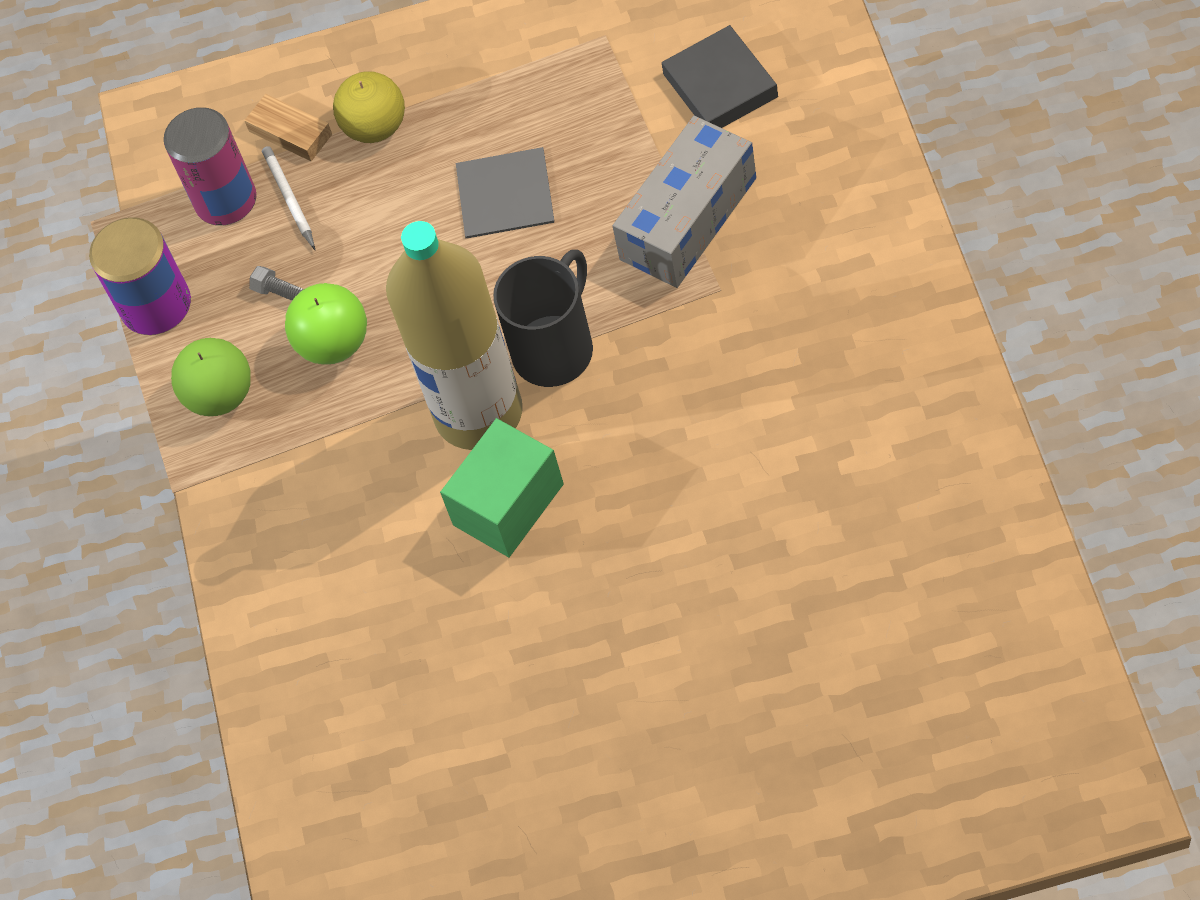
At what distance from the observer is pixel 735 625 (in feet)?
7.518

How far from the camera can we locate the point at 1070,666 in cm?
223.3

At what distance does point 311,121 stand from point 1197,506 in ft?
4.217

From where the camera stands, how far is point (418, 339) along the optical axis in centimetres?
223.5

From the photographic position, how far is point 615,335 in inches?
96.56

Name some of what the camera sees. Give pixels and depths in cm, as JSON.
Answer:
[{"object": "can", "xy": [210, 166], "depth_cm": 247.8}, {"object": "mug", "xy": [540, 304], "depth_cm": 244.6}]

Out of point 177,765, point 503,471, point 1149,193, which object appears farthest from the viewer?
point 1149,193

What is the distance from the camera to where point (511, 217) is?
2527 millimetres

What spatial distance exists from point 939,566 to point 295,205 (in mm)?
764

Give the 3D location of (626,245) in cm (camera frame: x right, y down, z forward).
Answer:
(2.6, -20.0, 245.5)

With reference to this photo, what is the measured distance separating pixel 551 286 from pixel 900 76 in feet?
4.252

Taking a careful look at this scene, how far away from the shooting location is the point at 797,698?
2250 millimetres

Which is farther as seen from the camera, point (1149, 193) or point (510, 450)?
point (1149, 193)

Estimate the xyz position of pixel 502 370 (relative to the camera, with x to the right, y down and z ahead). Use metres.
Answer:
(-0.091, -0.074, 2.330)

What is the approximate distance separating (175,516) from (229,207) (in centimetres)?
91.5

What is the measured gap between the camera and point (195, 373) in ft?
7.902

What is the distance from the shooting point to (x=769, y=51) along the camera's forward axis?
102.01 inches

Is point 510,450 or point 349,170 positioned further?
point 349,170
